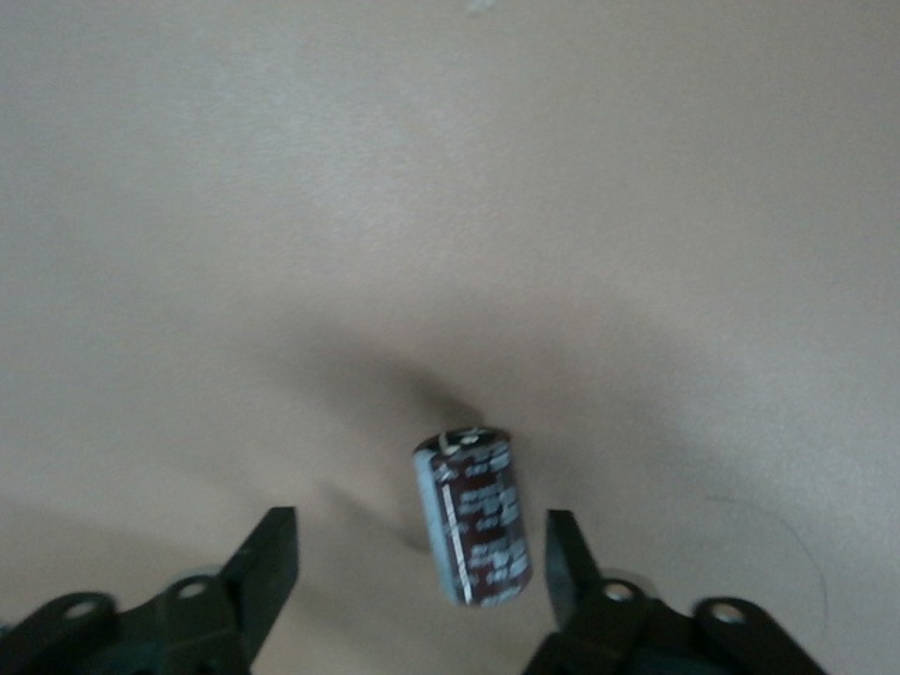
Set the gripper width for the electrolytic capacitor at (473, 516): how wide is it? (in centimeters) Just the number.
2.9
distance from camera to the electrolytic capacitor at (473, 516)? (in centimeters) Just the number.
15.8
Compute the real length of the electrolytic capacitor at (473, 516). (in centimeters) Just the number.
5.3
